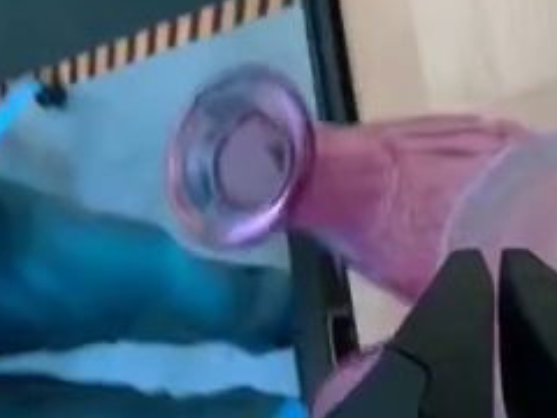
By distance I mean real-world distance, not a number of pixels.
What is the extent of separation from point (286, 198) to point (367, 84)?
354mm

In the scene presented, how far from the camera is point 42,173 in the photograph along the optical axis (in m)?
1.928

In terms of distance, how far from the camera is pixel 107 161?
5.919 ft

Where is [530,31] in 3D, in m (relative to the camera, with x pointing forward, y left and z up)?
(0.413, -0.143, 0.101)

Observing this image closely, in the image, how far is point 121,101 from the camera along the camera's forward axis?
5.926 ft

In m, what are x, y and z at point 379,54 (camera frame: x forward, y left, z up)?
(0.473, -0.064, 0.097)

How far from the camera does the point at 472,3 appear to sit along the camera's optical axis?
437mm

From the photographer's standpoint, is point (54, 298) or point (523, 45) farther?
point (54, 298)

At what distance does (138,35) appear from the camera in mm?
1806

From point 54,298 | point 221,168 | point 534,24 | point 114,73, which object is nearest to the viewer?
point 221,168

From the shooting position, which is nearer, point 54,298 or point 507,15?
point 507,15

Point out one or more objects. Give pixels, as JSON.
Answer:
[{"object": "pink vase", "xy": [400, 186]}]

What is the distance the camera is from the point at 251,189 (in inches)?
5.42

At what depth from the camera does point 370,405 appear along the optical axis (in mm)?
66

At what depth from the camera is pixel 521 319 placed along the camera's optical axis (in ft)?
0.265

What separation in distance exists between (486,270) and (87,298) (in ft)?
2.479

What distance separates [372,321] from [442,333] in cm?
21.2

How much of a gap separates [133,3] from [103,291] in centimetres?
115.9
